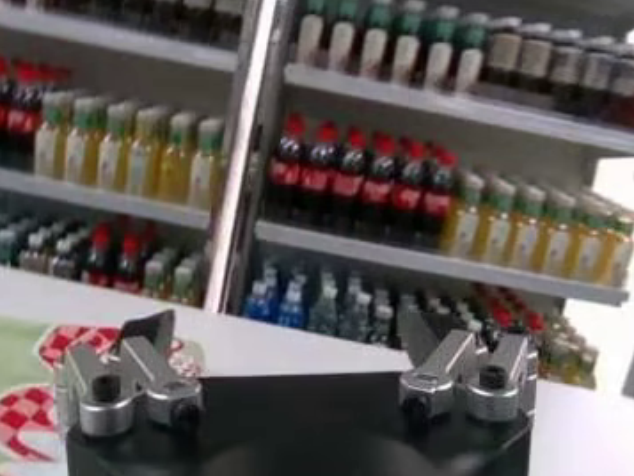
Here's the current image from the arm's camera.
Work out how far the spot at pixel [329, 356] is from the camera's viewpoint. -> 49cm
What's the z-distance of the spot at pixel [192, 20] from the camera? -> 131cm
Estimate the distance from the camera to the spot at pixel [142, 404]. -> 17cm
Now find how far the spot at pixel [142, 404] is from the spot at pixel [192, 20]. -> 128cm
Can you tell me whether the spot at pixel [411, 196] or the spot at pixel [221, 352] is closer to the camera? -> the spot at pixel [221, 352]
